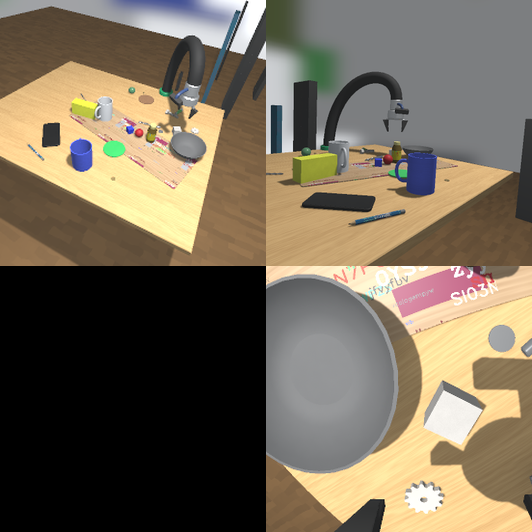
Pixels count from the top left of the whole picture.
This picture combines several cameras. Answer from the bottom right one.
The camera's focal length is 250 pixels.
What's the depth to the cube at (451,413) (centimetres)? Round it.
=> Looks like 20 centimetres.
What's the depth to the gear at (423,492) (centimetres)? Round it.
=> Looks like 26 centimetres.
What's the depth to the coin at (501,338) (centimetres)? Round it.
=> Looks like 21 centimetres.
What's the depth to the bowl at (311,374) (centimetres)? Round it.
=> Looks like 23 centimetres.
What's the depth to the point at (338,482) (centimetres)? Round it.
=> Looks like 28 centimetres.
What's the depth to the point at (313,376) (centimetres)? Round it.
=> Looks like 23 centimetres.
